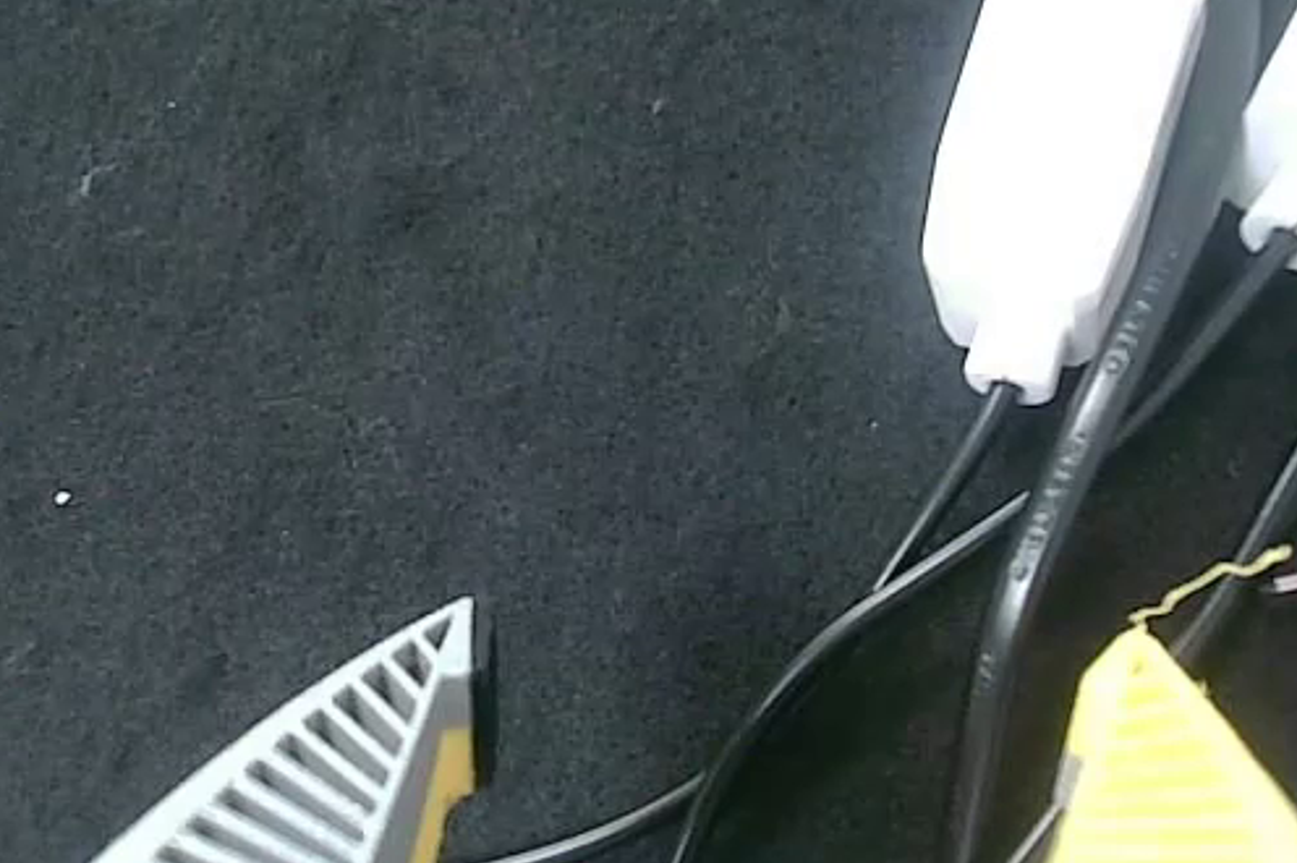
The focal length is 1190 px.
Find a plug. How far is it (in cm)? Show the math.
Position in the image: (1081, 50)
Edge pixels: (956, 94), (1164, 155)
Size in pixels = √((1164 - 956)² + (155 - 94)²) = 217 px
True size ≈ 2.2 cm
Distance = focal length · true size / size in pixels = 1190 · 2.2 / 217 = 12.1 cm
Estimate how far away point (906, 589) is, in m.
0.140
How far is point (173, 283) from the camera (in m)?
0.183
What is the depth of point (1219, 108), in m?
0.132
